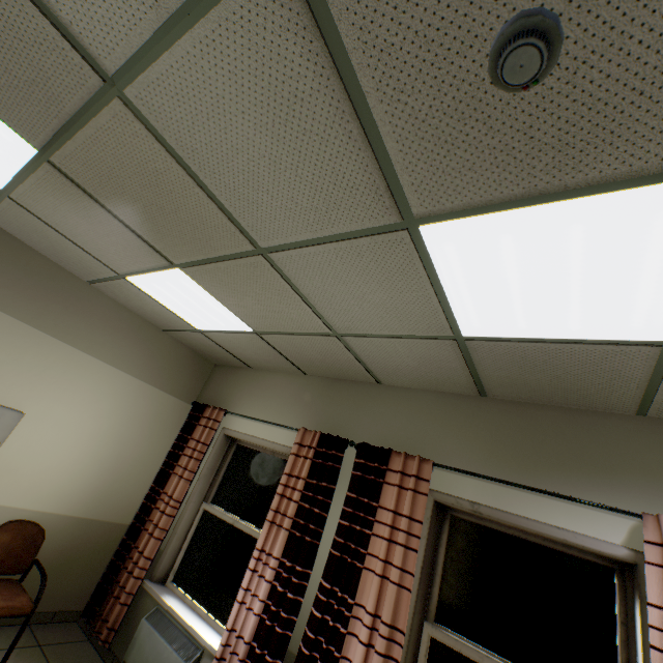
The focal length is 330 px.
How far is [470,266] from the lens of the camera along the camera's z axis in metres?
1.63

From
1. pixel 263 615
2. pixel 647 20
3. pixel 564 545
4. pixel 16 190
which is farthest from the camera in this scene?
pixel 263 615

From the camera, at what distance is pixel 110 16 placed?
3.84ft

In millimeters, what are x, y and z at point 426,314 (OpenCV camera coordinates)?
(601, -108, 2102)

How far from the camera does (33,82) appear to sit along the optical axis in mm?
1541

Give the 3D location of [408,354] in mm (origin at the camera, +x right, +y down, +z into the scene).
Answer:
(622, 188, 2670)

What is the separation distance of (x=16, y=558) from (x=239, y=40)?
4.71 metres

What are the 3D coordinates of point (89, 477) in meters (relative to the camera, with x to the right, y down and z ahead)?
(-2.81, 1.69, 3.85)

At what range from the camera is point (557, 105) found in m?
0.97

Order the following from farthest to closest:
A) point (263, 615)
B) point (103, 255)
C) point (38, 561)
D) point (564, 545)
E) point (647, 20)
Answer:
point (38, 561) → point (103, 255) → point (263, 615) → point (564, 545) → point (647, 20)

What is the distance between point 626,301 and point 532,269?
44 centimetres

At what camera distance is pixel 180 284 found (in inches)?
117

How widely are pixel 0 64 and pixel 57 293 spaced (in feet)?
8.70

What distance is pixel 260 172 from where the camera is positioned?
1555mm

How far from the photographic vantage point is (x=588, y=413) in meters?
2.47

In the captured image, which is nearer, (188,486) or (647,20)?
(647,20)

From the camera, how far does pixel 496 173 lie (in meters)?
1.19

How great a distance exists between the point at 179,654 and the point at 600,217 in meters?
4.31

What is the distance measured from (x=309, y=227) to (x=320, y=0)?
91cm

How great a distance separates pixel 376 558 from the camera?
2.52 metres

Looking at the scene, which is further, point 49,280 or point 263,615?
point 49,280

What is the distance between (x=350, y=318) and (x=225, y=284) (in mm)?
1058

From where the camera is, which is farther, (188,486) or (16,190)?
(188,486)
